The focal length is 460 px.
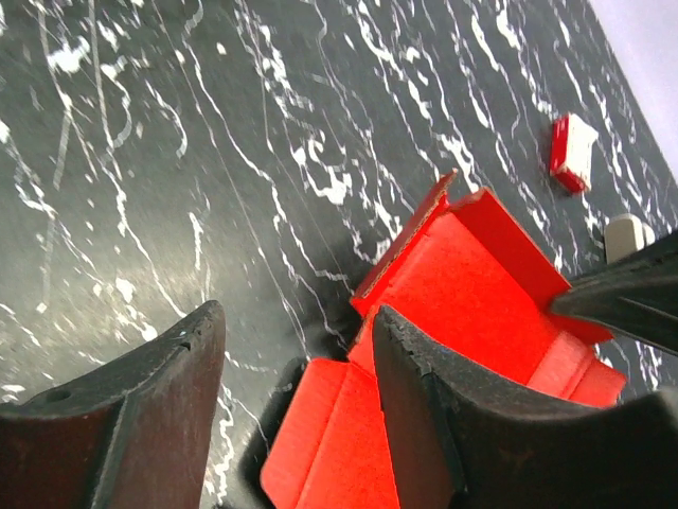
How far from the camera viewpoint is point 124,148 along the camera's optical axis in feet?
0.671

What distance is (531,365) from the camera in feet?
0.933

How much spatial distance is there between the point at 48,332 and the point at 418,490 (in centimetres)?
15.0

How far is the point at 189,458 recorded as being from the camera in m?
0.102

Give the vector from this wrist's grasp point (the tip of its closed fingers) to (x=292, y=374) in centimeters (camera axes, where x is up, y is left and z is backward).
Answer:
(-4.0, 0.9, -7.7)

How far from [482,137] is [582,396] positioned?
205mm

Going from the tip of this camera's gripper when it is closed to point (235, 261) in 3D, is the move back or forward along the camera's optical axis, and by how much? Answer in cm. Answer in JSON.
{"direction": "forward", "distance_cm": 7.4}

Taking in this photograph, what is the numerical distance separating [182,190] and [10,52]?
0.092 m

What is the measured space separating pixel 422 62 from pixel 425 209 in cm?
17.9

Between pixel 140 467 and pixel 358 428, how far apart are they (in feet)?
0.554

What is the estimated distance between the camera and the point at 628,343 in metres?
0.427

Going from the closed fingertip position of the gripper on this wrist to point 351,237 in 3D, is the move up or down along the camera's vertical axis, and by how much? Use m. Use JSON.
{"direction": "up", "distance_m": 0.029}

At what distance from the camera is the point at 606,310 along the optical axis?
28.0cm

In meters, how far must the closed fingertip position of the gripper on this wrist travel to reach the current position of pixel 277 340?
0.081

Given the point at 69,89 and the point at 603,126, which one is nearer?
the point at 69,89

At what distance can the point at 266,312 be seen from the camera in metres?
0.225

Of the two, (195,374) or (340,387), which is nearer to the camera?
(195,374)

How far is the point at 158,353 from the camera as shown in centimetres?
9.6

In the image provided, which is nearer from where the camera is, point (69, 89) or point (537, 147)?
point (69, 89)

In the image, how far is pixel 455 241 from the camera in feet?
0.854

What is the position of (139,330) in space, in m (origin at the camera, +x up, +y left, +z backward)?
(-0.032, 0.085, -0.188)

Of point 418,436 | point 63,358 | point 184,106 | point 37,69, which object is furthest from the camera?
point 184,106

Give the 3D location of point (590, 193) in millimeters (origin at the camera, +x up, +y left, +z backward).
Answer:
(59, -244, -463)

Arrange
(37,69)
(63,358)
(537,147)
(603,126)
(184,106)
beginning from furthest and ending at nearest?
(603,126) > (537,147) > (184,106) > (37,69) > (63,358)

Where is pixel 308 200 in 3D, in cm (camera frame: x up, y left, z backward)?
(3.0, 1.8, -25.9)

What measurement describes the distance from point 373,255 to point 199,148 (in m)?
0.116

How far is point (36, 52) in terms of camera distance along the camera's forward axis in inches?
7.59
